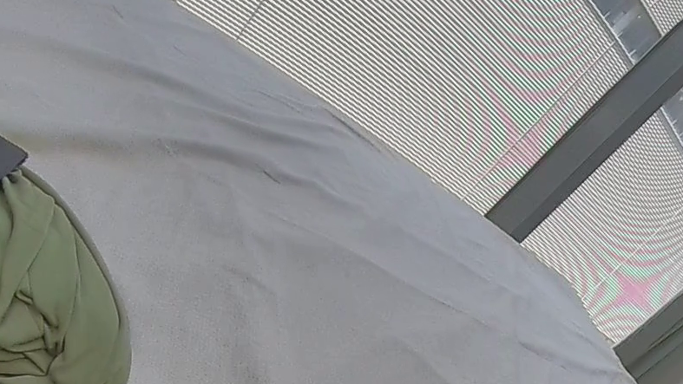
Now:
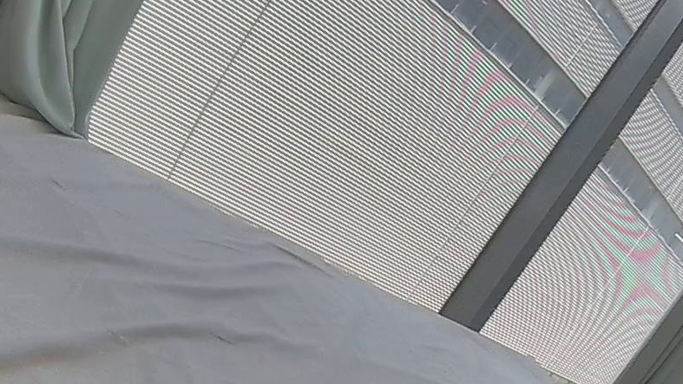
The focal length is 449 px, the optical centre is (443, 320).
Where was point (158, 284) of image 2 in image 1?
[209, 114]
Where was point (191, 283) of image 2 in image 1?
[243, 121]
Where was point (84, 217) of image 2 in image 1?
[142, 43]
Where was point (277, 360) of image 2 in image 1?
[320, 207]
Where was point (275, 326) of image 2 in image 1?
[322, 178]
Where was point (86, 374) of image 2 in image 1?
[124, 170]
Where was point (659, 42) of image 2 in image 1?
out of view
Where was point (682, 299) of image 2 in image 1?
out of view
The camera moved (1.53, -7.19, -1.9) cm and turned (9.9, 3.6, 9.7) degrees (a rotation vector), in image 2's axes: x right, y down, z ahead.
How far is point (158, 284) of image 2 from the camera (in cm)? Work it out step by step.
Same point in image 1: (209, 114)
Lens distortion: too large to triangulate
Depth by eye ≈ 54.0 cm
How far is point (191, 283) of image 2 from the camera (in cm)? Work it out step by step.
Same point in image 1: (243, 121)
Lens distortion: too large to triangulate
Depth by eye ≈ 60.3 cm
